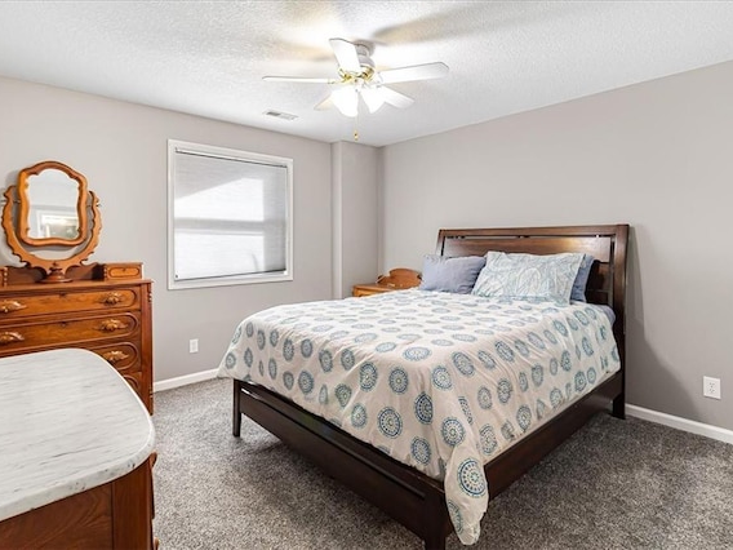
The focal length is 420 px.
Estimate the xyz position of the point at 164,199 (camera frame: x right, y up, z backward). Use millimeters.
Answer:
(-1739, 649, -3549)

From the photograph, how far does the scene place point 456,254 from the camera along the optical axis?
4069 mm

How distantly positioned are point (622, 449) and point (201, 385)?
10.6 ft

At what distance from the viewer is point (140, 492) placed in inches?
26.7

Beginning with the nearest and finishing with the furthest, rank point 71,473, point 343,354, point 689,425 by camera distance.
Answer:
point 71,473 < point 343,354 < point 689,425

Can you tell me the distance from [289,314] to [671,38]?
8.79 ft

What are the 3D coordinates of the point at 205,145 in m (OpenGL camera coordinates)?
(-1.46, 1.18, -3.75)

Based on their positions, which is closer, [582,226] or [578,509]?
[578,509]

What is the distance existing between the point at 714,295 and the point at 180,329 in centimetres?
404

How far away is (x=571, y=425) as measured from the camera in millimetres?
2360

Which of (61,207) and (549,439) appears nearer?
(549,439)

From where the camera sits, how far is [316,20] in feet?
7.02

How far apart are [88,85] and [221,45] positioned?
1.30 m

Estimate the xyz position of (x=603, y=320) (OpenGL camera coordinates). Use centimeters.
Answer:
(155, -30, -280)

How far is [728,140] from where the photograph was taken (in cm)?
271

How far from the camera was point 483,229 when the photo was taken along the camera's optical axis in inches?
156

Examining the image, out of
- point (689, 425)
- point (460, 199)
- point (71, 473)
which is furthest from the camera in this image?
point (460, 199)

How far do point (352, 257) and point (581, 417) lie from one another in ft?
9.61

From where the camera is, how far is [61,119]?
3.02 metres

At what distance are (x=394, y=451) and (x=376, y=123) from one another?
3.19 meters

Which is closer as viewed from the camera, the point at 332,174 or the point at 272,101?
the point at 272,101

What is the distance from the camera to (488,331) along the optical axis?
212cm

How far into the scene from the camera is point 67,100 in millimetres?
3041
